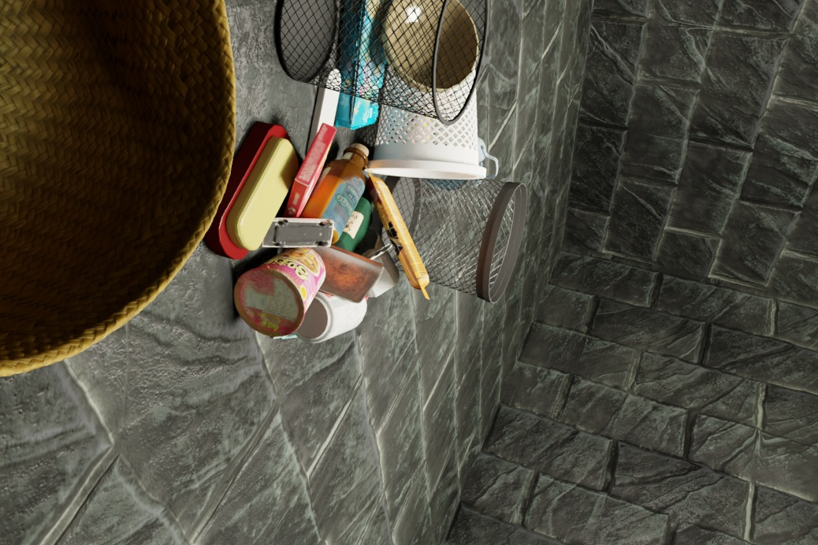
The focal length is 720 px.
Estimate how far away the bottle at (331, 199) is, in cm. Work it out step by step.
Edges: (359, 143), (333, 243)
Actual size across the line of sight ≈ 14.8 cm
Size in the image = √((359 - 333)² + (243 - 143)²) = 103 px
Depth = focal length · actual size / size in the image = 720 · 14.8 / 103 = 103.5 cm
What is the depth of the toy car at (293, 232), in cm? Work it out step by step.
Edges: (266, 232), (333, 232)
Actual size across the line of sight ≈ 8.7 cm
Size in the image = 333 - 266 = 67 px
Depth = focal length · actual size / size in the image = 720 · 8.7 / 67 = 93.5 cm
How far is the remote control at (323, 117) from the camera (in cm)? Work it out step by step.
Edges: (319, 85), (308, 146)
Actual size across the line of sight ≈ 8.6 cm
Size in the image = √((319 - 308)² + (146 - 85)²) = 62 px
Depth = focal length · actual size / size in the image = 720 · 8.6 / 62 = 99.9 cm
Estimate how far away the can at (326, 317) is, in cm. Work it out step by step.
Edges: (295, 333), (367, 300)
Actual size across the line of sight ≈ 12.1 cm
Size in the image = √((367 - 295)² + (333 - 300)²) = 79 px
Depth = focal length · actual size / size in the image = 720 · 12.1 / 79 = 110.3 cm
